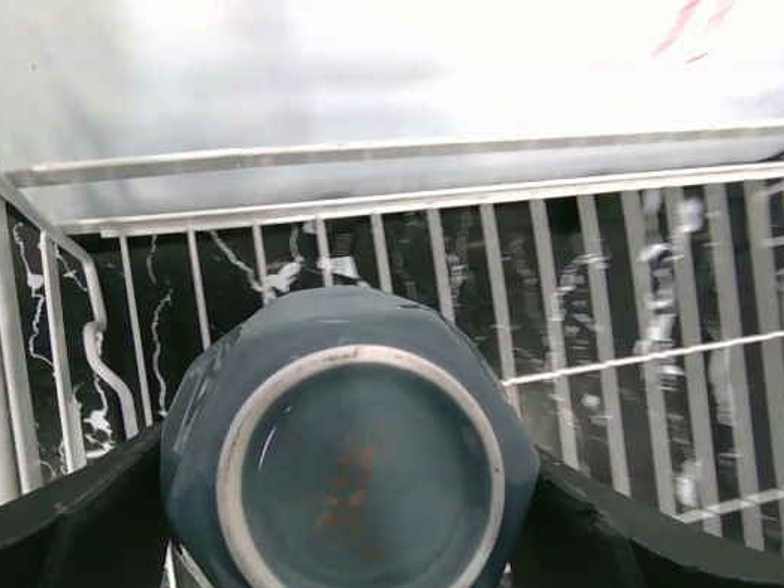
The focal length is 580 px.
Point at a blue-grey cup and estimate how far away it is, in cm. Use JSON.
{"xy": [350, 485], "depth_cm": 9.2}
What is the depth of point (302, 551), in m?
0.091
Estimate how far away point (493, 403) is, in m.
0.096
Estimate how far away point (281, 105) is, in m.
0.223
